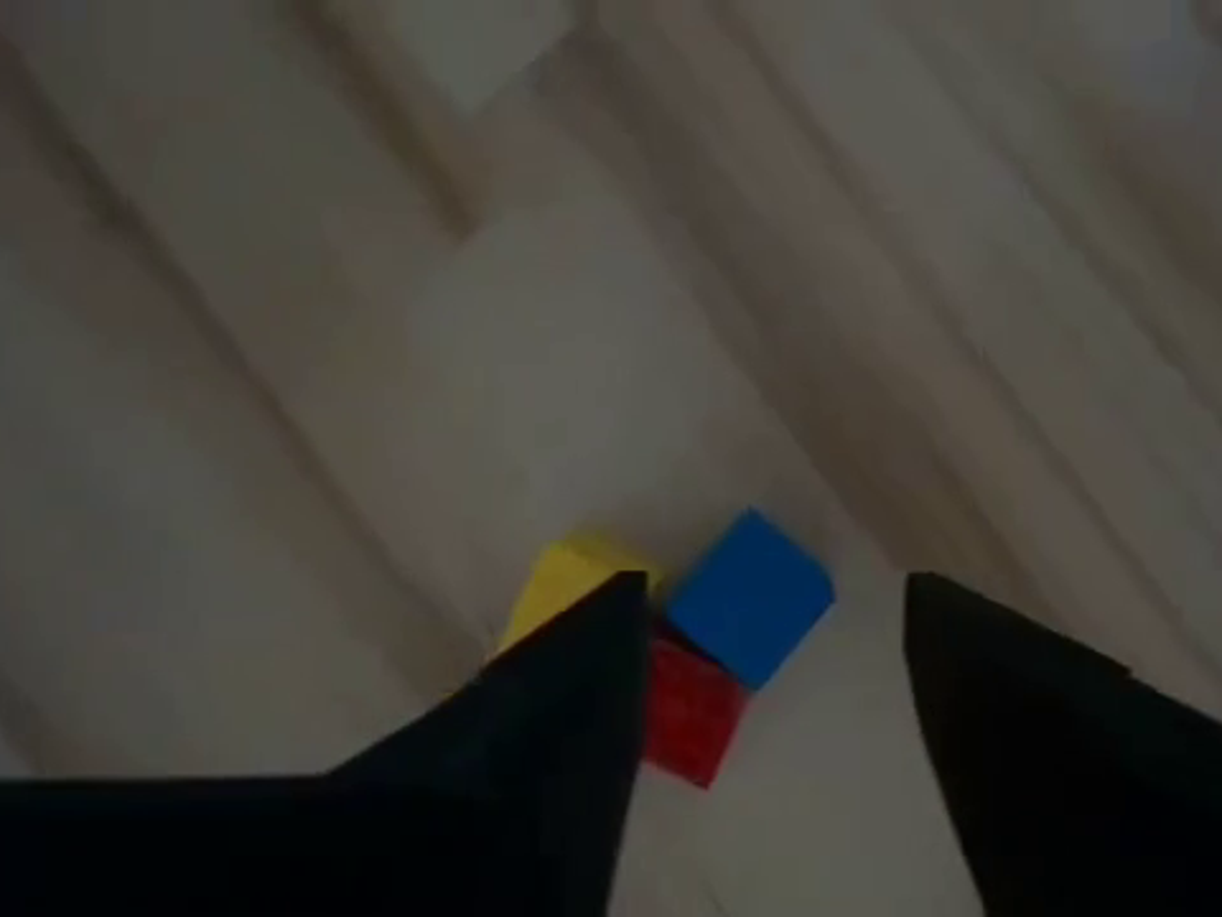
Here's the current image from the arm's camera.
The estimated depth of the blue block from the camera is 7.7 inches.
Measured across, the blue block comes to 1.2 inches.
